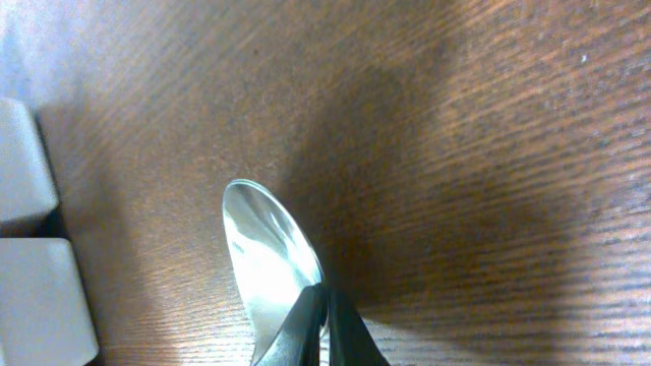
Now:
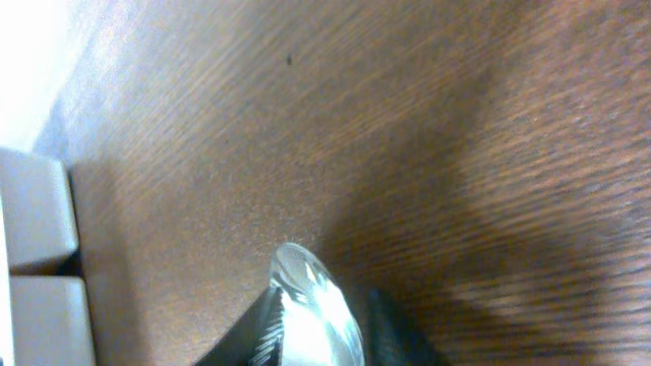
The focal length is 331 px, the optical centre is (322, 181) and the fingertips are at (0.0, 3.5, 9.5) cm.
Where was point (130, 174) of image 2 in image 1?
[119, 109]
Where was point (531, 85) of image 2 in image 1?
out of view
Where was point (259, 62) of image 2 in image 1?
out of view
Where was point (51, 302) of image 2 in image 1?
[32, 266]
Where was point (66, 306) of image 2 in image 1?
[50, 270]
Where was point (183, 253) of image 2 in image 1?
[198, 201]
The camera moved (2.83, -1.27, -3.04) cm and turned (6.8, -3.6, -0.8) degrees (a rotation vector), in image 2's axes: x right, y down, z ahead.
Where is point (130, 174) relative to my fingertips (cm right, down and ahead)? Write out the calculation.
In image 1: (119, 109)
Lens distortion: small
Without the rotation = (119, 109) rotated by (-6.8, 3.6, 0.8) degrees = (151, 149)
Disparity in y = 149 - 174 = -25 px
Pixels from centre = 149 - 181 = -32 px
Depth = (focal length * move down - pixels from centre * move ahead) / disparity = (331 * (-1.27) - (-32) * (-3.04)) / (-25) = (-420.37 - 97.28) / (-25) = -517.65 / (-25) = 20.7 cm
Right of the camera = (x - centre x) * depth / focal length = (130 - 322) * 20.7 / 331 = -12.0 cm
Down from the camera = (y - centre y) * depth / focal length = (174 - 181) * 20.7 / 331 = -0.4 cm
Offset = (right, down, depth) - fingertips = (-12.0, -0.4, 20.7) - (0.0, 3.5, 9.5) = (-12.0, -3.9, 11.2) cm
If I closed now, would that point be between the fingertips? no
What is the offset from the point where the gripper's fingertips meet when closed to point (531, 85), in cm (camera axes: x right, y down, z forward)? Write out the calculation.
In image 1: out of view, so can't triangulate
Depth by eye: about 7.6 cm
Right of the camera = (x - centre x) * depth / focal length = (531 - 322) * 7.6 / 331 = 4.8 cm
Down from the camera = (y - centre y) * depth / focal length = (85 - 181) * 7.6 / 331 = -2.2 cm
Offset = (right, down, depth) - fingertips = (4.8, -2.2, 7.6) - (0.0, 3.5, 9.5) = (4.8, -5.7, -1.9) cm
If I closed now, would that point be between the fingertips? no
